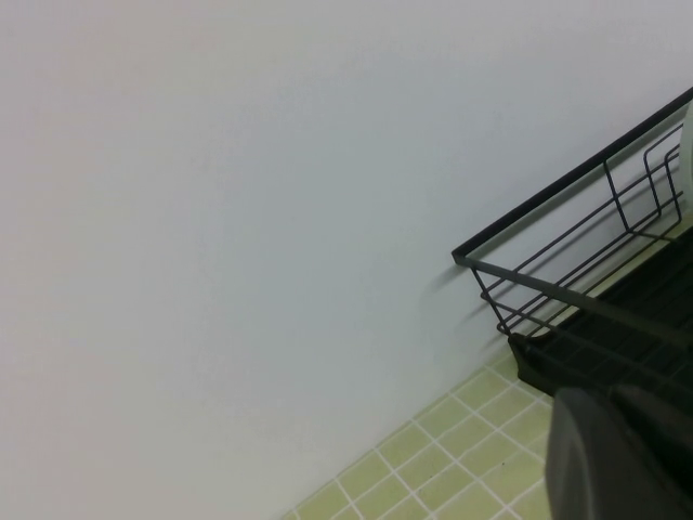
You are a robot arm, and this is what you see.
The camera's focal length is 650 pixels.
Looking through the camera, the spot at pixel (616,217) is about six hundred eighty-nine millimetres away.
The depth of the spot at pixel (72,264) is four hundred seventy-three millimetres.
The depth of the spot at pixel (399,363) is six hundred twenty-six millimetres.
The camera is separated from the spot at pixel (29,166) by four hundred forty-three millimetres.
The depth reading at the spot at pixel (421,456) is six hundred three millimetres.
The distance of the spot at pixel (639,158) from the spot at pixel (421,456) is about three hundred seventy-six millimetres.
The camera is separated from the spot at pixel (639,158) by six hundred seventy-eight millimetres.
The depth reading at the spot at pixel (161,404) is five hundred thirty-six millimetres.
